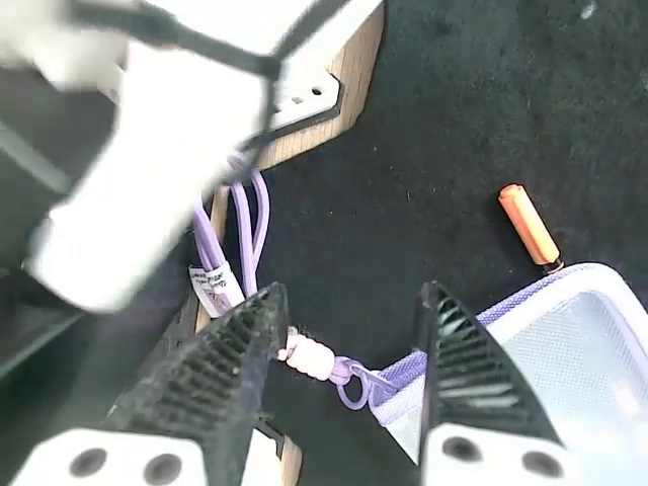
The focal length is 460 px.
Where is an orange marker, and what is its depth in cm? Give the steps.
Pixel: (516, 203)
Edges: (520, 235), (542, 222)
Size in pixels = √((542 − 520)² + (235 − 222)²) = 26 px
Actual size ≈ 1.1 cm
Distance from the camera = focal length × actual size ÷ size in pixels = 460 × 1.1 ÷ 26 = 19.5 cm
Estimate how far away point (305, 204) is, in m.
0.216
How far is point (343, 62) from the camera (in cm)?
20.7
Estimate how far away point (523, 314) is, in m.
0.212
